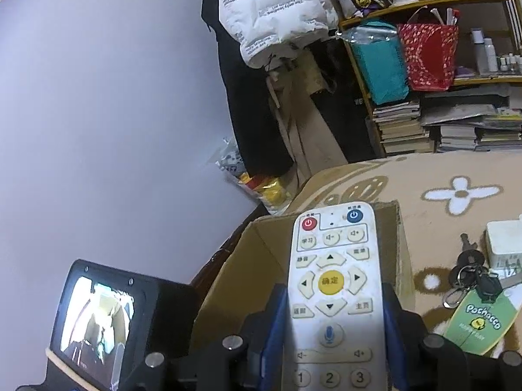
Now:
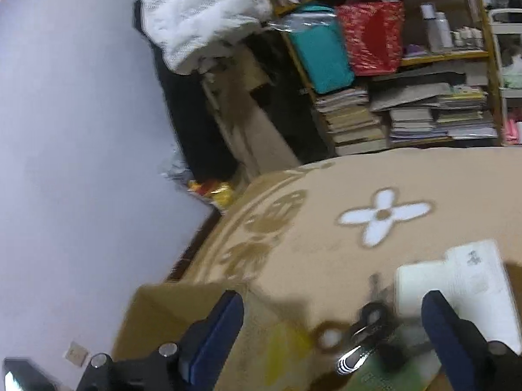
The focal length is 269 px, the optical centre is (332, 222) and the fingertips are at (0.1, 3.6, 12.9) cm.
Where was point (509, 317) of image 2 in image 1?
out of view
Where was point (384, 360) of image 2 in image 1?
[482, 293]
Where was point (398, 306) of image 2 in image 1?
[490, 250]
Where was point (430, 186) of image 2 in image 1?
[496, 176]
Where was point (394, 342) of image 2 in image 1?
[493, 275]
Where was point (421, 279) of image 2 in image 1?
[505, 231]
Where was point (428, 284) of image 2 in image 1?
[511, 235]
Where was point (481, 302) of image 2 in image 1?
out of view
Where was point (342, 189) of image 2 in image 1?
[420, 175]
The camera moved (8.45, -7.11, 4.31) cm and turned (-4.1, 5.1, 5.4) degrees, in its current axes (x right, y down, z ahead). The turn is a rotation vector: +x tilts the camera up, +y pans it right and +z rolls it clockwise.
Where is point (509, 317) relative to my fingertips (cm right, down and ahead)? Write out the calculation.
Match in image 1: out of view, so can't triangulate
Depth by eye ≈ 16.5 cm
Right of the camera ≈ 13.6 cm
Down from the camera ≈ 7.4 cm
Offset = (right, down, depth) − fingertips = (13.6, 7.4, 16.5) − (0.1, 3.6, 12.9) = (13.5, 3.8, 3.6) cm
If I closed now, would that point be between the fingertips? no
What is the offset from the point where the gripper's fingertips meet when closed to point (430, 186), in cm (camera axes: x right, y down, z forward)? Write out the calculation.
Match in image 1: (496, 176)
Lens distortion: too large to triangulate
Depth by eye ≈ 31.8 cm
Right of the camera ≈ 12.2 cm
Down from the camera ≈ -4.5 cm
Offset = (right, down, depth) − fingertips = (12.2, -4.5, 31.8) − (0.1, 3.6, 12.9) = (12.1, -8.1, 18.9) cm
If I closed now, would that point be between the fingertips? no
